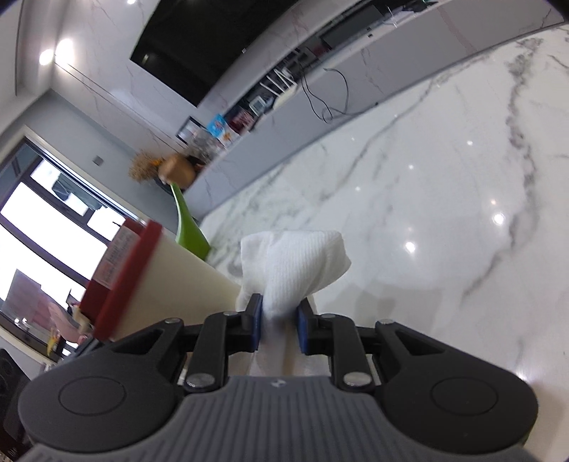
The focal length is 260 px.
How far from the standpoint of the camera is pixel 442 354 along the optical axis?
0.061m

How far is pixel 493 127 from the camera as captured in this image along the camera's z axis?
0.183 meters

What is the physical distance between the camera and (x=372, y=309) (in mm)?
203

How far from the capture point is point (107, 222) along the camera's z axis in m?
2.509

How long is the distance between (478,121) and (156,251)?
1.019ft

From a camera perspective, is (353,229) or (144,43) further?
(144,43)

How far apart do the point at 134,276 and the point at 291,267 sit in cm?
7.9

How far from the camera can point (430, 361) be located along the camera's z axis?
5.9 cm

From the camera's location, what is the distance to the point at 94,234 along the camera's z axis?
2.411 meters

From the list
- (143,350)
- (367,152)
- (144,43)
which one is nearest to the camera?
(143,350)

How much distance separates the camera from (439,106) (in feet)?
0.849

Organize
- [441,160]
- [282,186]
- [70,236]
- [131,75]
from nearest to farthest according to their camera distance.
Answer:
1. [441,160]
2. [282,186]
3. [131,75]
4. [70,236]

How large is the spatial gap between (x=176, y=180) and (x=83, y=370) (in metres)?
2.354

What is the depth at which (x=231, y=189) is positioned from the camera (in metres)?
2.038

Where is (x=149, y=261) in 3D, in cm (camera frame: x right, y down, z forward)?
(-6.7, 1.1, 12.6)

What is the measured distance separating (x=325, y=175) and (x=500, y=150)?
0.246 metres

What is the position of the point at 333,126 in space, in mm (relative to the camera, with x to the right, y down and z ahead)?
(296, -638, 1384)

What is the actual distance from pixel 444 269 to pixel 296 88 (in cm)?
144.4

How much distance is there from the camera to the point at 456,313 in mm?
146

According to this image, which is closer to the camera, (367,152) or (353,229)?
(353,229)

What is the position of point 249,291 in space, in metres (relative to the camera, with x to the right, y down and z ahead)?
(-0.016, 0.026, 0.135)

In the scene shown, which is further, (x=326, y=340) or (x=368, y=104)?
(x=368, y=104)

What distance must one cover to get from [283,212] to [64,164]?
8.577 feet
